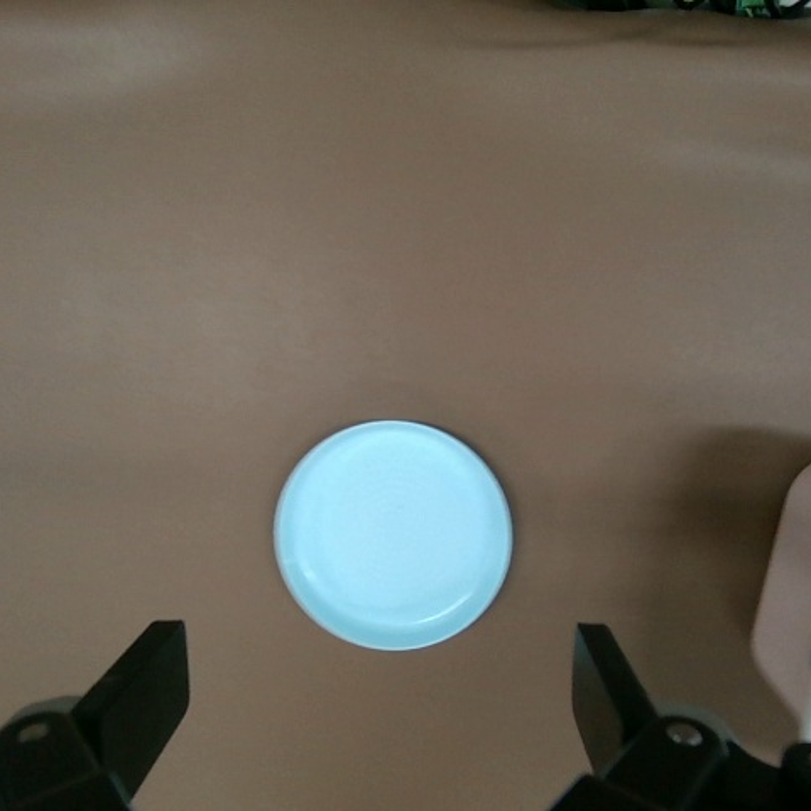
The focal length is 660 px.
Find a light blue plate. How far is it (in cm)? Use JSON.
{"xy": [391, 531], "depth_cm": 53.4}
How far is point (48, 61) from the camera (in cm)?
52.1
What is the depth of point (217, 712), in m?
0.56
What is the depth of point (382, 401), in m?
0.53
